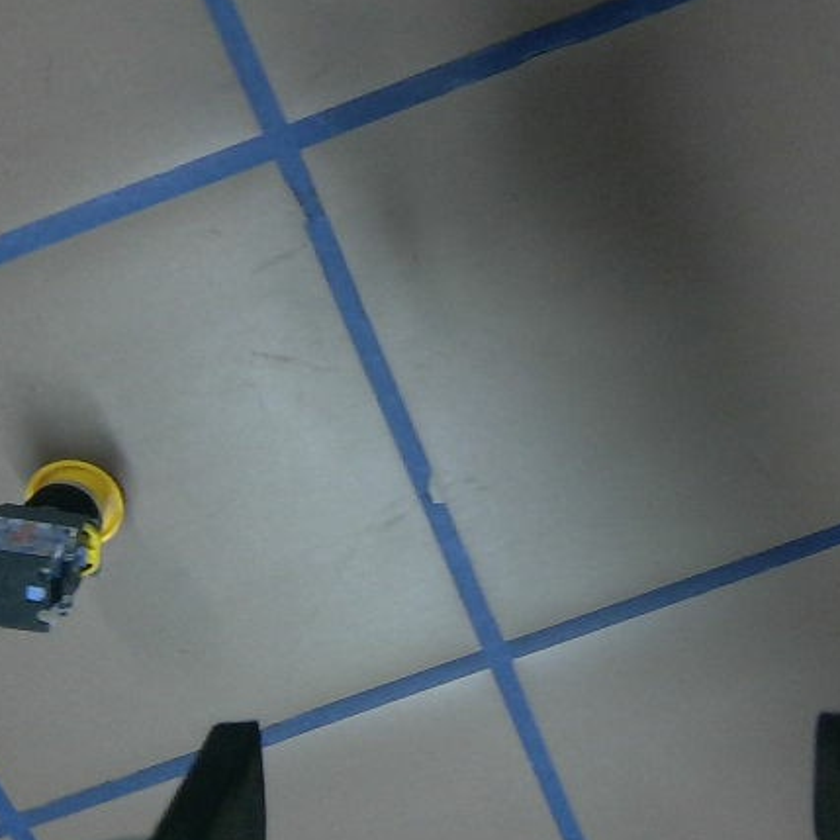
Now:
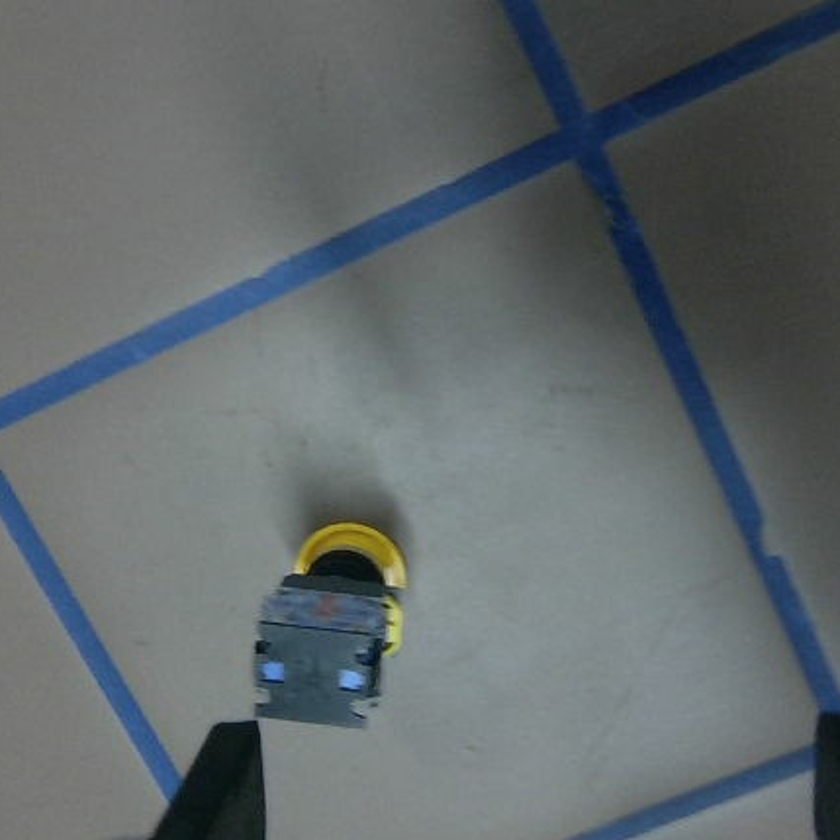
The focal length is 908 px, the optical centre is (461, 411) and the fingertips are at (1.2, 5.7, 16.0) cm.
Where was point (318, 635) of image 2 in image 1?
[7, 557]
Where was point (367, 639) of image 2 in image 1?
[51, 561]
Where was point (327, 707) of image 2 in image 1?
[15, 615]
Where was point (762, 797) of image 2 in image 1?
[429, 697]
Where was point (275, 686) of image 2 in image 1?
out of view
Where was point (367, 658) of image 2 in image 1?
[51, 577]
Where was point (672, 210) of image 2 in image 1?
[360, 213]
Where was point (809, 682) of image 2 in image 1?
[466, 605]
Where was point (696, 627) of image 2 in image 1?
[374, 558]
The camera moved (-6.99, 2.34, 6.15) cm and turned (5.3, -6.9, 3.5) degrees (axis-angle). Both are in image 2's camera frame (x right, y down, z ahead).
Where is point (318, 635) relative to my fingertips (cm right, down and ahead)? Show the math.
In image 1: (7, 557)
Lens distortion: small
Without the rotation = (7, 557) rotated by (-5.3, 6.9, -3.5) degrees = (141, 659)
Parallax in x = 141 - 318 = -177 px
Pixels from centre = 141 - 461 = -320 px
Depth = (focal length · move right - pixels from centre · move ahead) / parallax = (908 · (-6.99) - (-320) · 6.15) / (-177) = (-6346.92 - (-1968)) / (-177) = -4378.92 / (-177) = 24.7 cm
Right of the camera = (x - centre x) · depth / focal length = (318 - 461) · 24.7 / 908 = -3.9 cm
Down from the camera = (y - centre y) · depth / focal length = (635 - 411) · 24.7 / 908 = 6.1 cm
Offset = (right, down, depth) - fingertips = (-3.9, 6.1, 24.7) - (1.2, 5.7, 16.0) = (-5.1, 0.4, 8.7) cm
Between the fingers? no
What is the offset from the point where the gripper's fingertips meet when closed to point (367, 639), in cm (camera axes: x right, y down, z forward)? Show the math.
In image 1: (51, 561)
Lens distortion: small
Without the rotation = (51, 561) rotated by (-5.3, 6.9, -3.5) degrees = (182, 661)
Parallax in x = 182 - 367 = -185 px
Pixels from centre = 182 - 461 = -279 px
Depth = (focal length · move right - pixels from centre · move ahead) / parallax = (908 · (-6.99) - (-279) · 6.15) / (-185) = (-6346.92 - (-1715.85)) / (-185) = -4631.07 / (-185) = 25.0 cm
Right of the camera = (x - centre x) · depth / focal length = (367 - 461) · 25.0 / 908 = -2.6 cm
Down from the camera = (y - centre y) · depth / focal length = (639 - 411) · 25.0 / 908 = 6.3 cm
Offset = (right, down, depth) - fingertips = (-2.6, 6.3, 25.0) - (1.2, 5.7, 16.0) = (-3.8, 0.6, 9.0) cm
Between the fingers? no
